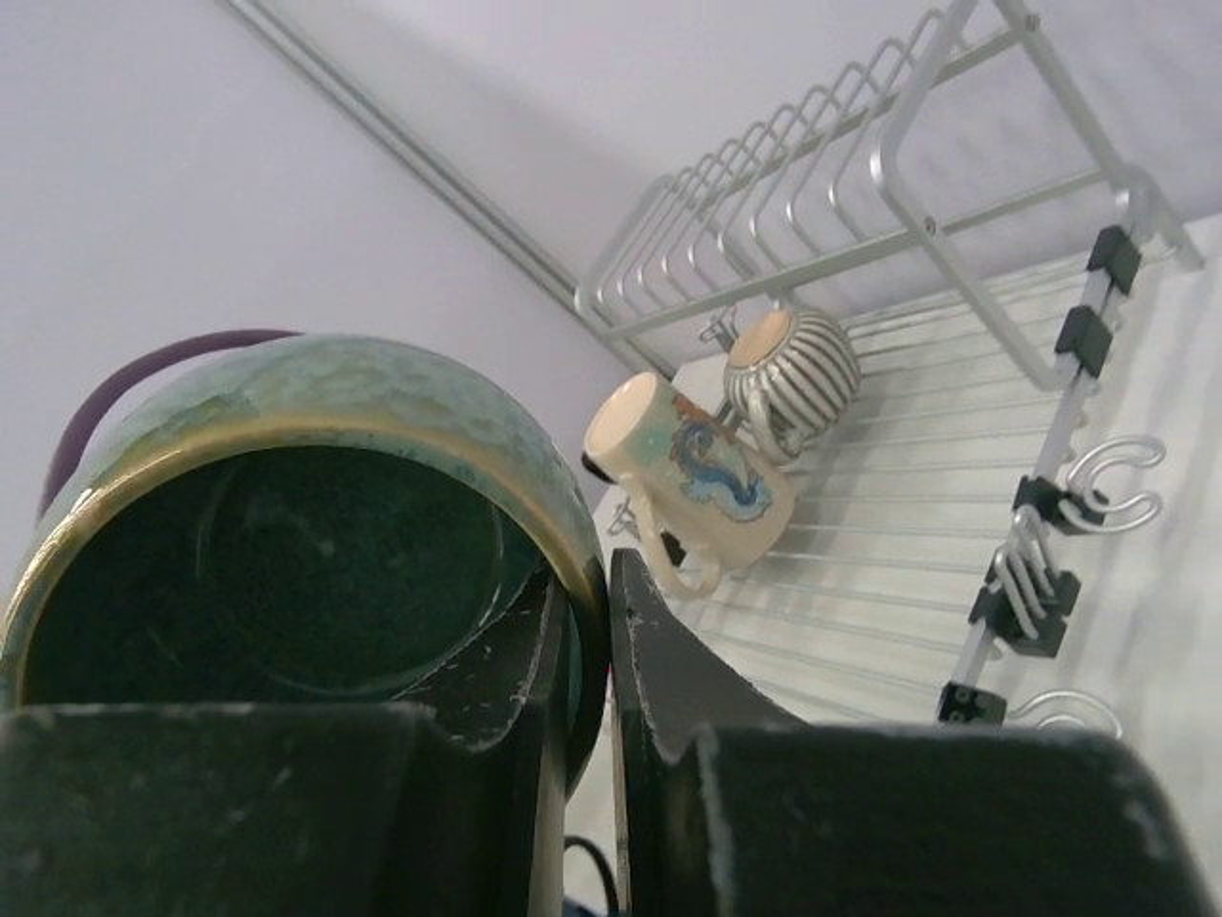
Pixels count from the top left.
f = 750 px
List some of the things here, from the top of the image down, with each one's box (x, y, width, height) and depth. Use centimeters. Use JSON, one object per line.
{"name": "white metal dish rack", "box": [577, 0, 626, 737], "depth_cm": 49.0}
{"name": "striped ceramic mug", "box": [724, 309, 137, 155], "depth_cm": 54.7}
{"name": "mug with seahorse design", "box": [584, 373, 210, 225], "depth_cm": 50.8}

